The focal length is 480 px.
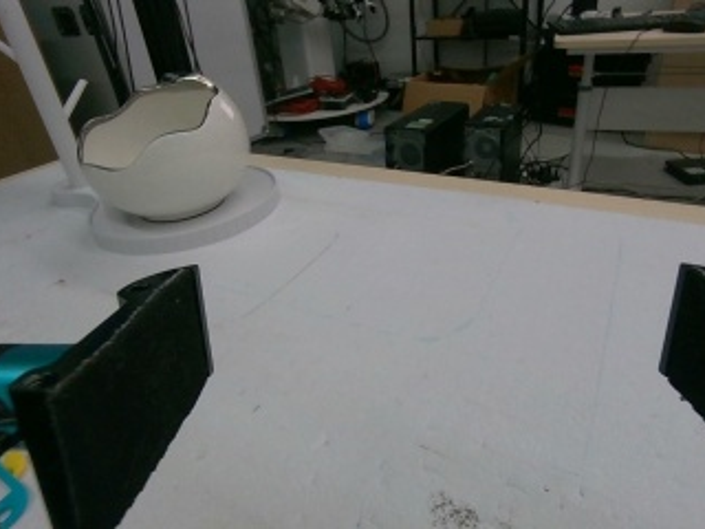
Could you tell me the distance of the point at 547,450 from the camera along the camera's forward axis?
0.20 metres

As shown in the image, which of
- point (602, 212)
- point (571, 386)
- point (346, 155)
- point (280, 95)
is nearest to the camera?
point (571, 386)

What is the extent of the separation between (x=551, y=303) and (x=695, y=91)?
5.384 feet

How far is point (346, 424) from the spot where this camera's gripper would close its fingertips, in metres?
0.14

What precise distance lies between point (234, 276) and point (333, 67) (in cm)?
316.0

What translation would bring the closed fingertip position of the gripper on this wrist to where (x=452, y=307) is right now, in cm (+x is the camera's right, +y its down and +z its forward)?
(4.6, 2.0, 17.9)

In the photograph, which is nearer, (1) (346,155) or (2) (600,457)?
(2) (600,457)

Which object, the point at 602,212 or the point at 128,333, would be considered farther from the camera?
the point at 602,212

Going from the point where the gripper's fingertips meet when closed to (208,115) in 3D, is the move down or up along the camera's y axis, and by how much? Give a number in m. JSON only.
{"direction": "up", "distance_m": 0.119}

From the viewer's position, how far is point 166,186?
0.37m

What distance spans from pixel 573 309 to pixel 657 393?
0.227 feet

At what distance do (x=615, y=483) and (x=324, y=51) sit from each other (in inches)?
129.07

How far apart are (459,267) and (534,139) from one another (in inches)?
86.38

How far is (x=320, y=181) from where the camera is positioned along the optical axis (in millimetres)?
492

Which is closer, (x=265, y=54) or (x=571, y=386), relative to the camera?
(x=571, y=386)

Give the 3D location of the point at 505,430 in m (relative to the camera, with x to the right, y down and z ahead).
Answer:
(0.069, 0.075, 0.211)

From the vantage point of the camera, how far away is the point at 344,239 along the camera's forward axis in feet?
1.25

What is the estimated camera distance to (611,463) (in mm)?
190

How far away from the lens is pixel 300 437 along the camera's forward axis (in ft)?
0.73

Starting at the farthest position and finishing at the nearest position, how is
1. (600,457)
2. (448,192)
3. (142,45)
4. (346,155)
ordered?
1. (346,155)
2. (142,45)
3. (448,192)
4. (600,457)

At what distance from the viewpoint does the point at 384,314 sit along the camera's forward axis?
293mm

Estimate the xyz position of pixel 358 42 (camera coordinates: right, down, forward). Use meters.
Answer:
(0.043, -1.547, 3.337)

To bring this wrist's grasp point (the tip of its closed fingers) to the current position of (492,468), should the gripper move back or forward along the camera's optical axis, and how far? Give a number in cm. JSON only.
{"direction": "forward", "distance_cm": 8.5}

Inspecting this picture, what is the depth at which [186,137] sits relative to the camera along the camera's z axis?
360mm

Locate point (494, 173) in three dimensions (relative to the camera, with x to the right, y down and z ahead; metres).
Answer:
(0.525, -0.337, 1.733)

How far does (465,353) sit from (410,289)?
6.9cm

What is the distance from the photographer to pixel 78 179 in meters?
0.51
